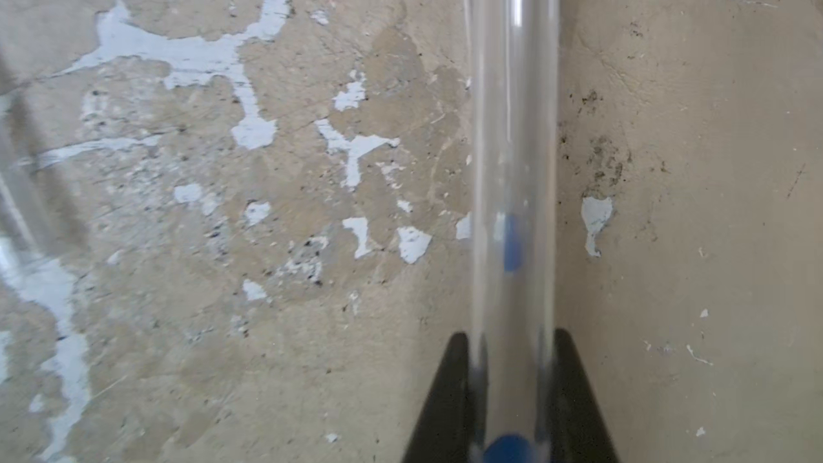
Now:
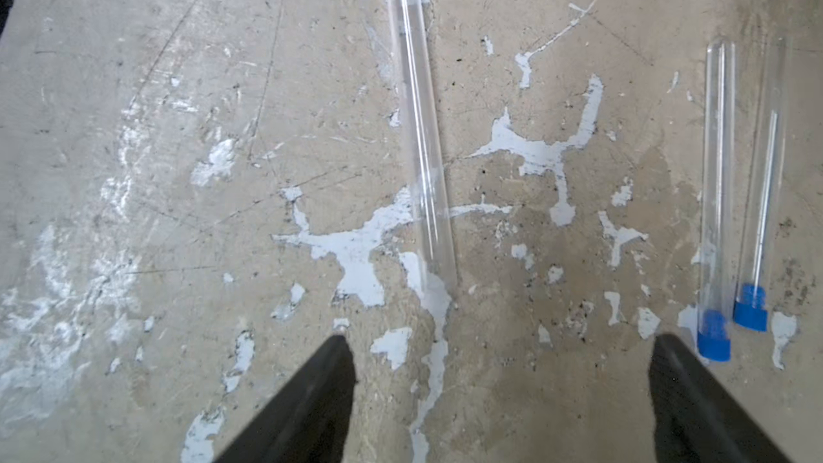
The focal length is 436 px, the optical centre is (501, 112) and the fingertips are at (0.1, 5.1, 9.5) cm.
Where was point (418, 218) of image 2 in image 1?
out of view
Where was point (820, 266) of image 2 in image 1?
[636, 139]
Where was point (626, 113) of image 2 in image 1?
out of view
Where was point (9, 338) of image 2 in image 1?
out of view
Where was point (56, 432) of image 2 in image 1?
out of view
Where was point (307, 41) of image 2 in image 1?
out of view
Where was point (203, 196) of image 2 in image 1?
out of view
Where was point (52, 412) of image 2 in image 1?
out of view
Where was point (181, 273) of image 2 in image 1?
out of view
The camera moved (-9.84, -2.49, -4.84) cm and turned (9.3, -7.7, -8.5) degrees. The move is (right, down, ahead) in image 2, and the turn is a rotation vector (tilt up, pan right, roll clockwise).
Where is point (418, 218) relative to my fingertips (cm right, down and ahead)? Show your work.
Same point in image 1: out of view, so can't triangulate
Estimated depth ≈ 18.8 cm
Right of the camera ≈ -3.6 cm
Down from the camera ≈ 4.3 cm
From the fingertips = (right, down, depth) - fingertips = (-3.6, 4.3, 18.8) - (0.1, 5.1, 9.5) = (-3.7, -0.8, 9.3) cm
Would closing now pinch that exact spot? no
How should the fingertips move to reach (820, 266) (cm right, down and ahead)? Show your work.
Same point in image 1: (636, 139)
Lens distortion: small
With the camera's turn undone = (636, 139) rotated by (-9.3, 7.7, 8.5) degrees = (697, 241)
Disparity in x = 697 - 820 = -123 px
Pixels from centre = 697 - 501 = 196 px
Depth = (focal length × move right - pixels from centre × move ahead) / disparity = (436 × (-9.84) - 196 × (-4.84)) / (-123) = (-4290.24 - (-948.64)) / (-123) = -3341.6 / (-123) = 27.2 cm
Right of the camera ≈ 19.9 cm
Down from the camera ≈ 9.0 cm
From the fingertips = (right, down, depth) - fingertips = (19.9, 9.0, 27.2) - (0.1, 5.1, 9.5) = (19.8, 3.9, 17.7) cm
Would closing now pinch that exact spot? no
